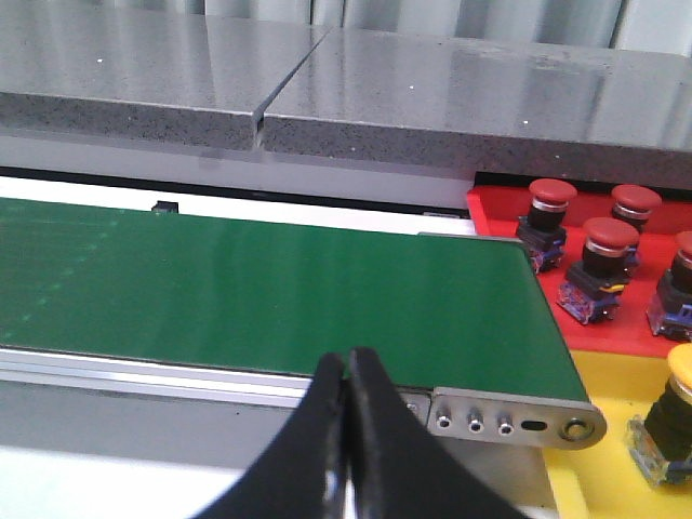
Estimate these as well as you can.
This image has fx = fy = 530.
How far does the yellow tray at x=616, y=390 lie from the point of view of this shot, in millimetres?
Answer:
Close to 346 mm.
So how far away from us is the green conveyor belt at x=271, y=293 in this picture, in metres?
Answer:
Somewhere near 0.312 m.
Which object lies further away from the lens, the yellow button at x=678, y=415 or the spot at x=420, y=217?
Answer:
The more distant is the spot at x=420, y=217.
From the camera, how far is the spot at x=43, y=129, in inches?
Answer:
Somewhere near 21.5 in.
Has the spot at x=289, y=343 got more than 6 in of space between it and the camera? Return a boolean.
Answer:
True
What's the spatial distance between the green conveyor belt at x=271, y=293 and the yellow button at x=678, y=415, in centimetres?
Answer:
The distance is about 22.4 cm.
